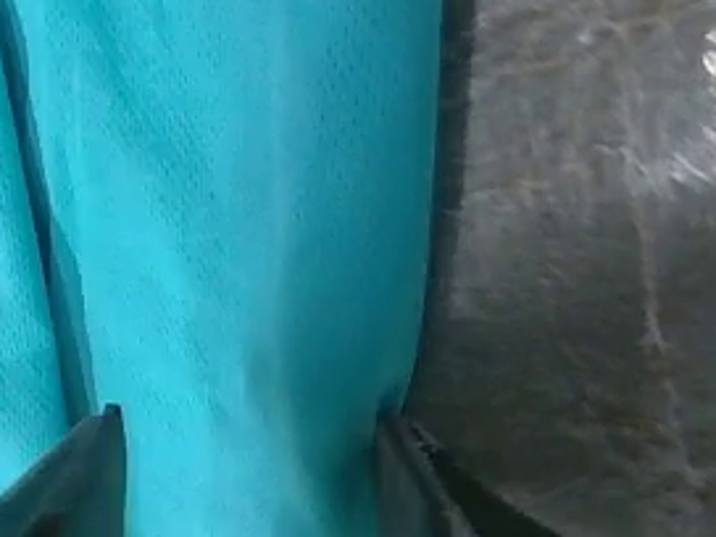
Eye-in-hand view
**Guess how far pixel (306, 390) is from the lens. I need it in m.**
0.145

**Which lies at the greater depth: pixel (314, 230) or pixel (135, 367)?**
pixel (135, 367)

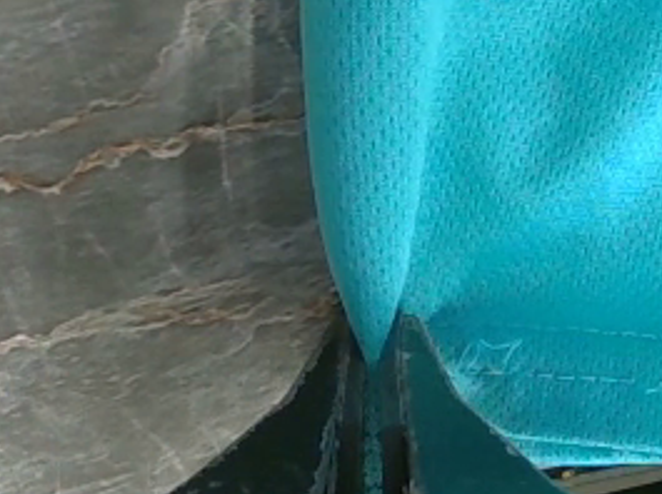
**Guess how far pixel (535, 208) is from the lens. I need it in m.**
0.138

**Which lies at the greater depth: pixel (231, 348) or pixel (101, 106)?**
pixel (231, 348)

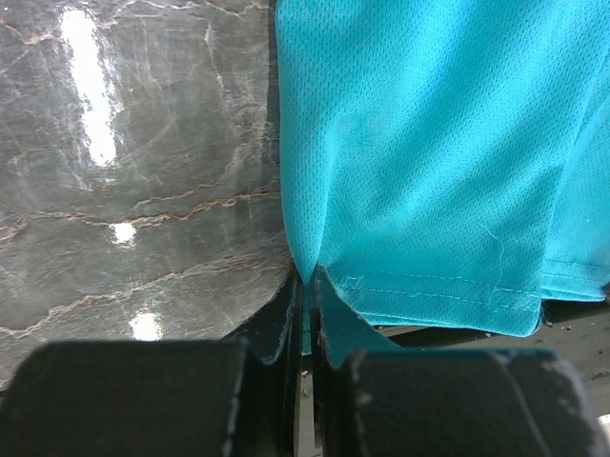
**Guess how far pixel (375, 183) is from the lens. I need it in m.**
0.134

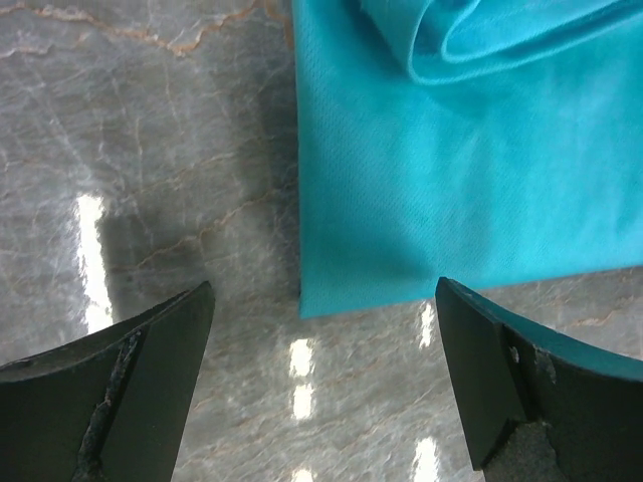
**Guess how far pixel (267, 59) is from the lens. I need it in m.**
0.150

